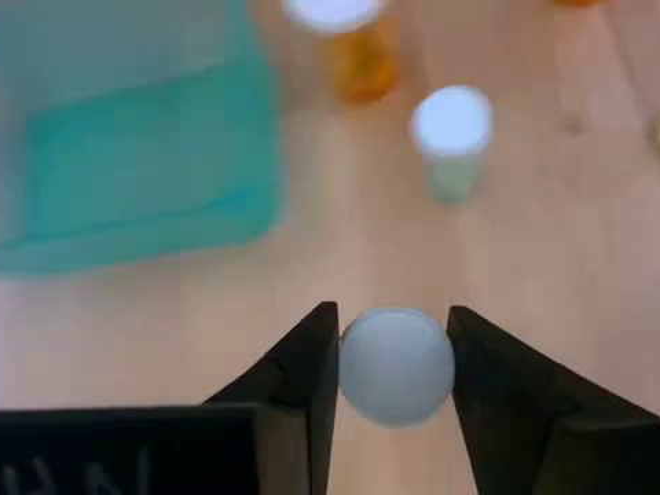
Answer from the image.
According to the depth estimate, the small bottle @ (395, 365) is 9.8 centimetres from the camera.
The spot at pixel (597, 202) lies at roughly 19.9 centimetres from the camera.
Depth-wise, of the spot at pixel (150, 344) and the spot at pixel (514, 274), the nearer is the spot at pixel (514, 274).
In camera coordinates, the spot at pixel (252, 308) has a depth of 23.2 centimetres.
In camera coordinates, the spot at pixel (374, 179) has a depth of 23.0 centimetres.
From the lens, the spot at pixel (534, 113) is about 21.7 centimetres away.
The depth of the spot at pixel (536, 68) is 22.2 centimetres.
